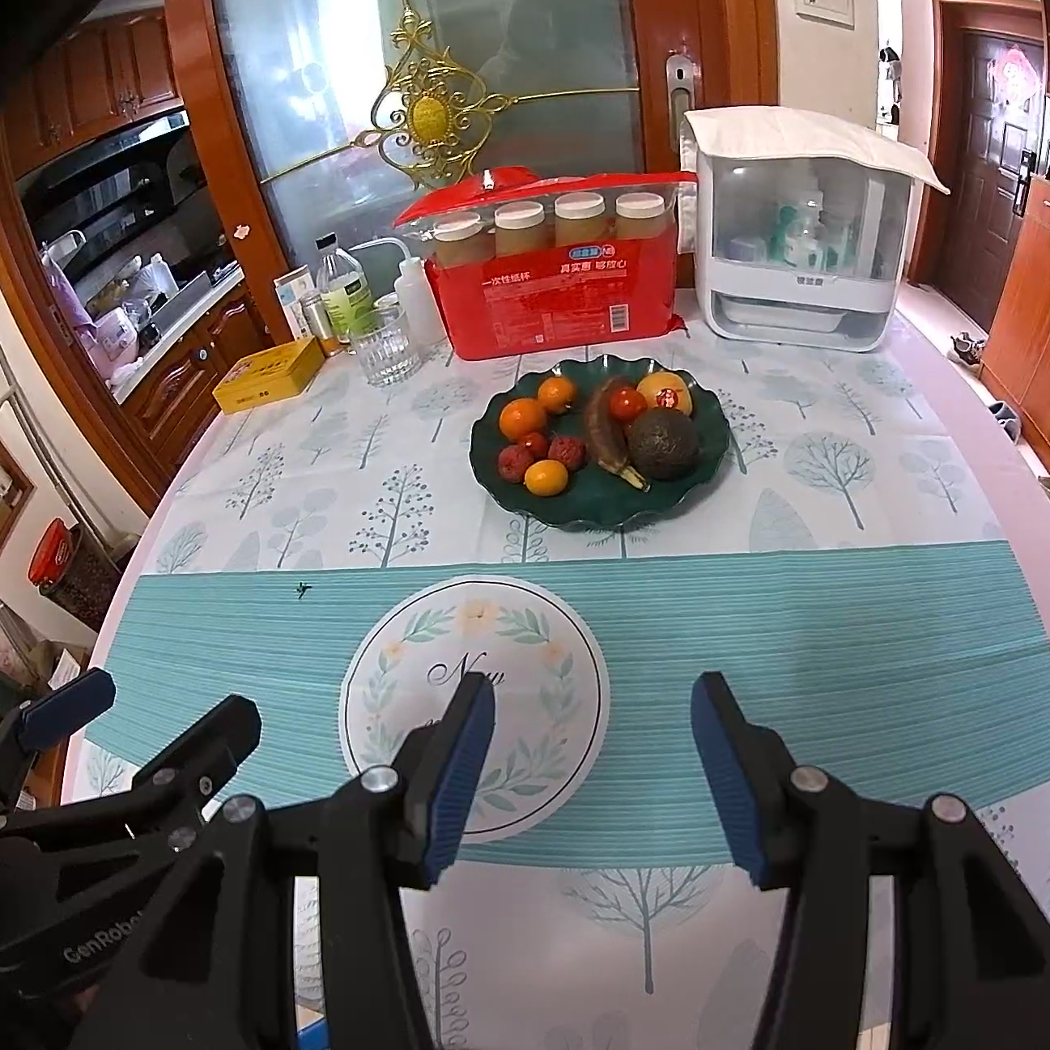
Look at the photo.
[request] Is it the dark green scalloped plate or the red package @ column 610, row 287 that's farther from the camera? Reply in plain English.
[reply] As for the dark green scalloped plate and the red package @ column 610, row 287, the farther away is the red package.
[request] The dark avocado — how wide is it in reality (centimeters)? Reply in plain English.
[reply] A grasp on the dark avocado requires a jaw opening of about 5.8 cm.
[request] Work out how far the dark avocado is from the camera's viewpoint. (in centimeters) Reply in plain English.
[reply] The dark avocado sits 38.5 cm from the camera.
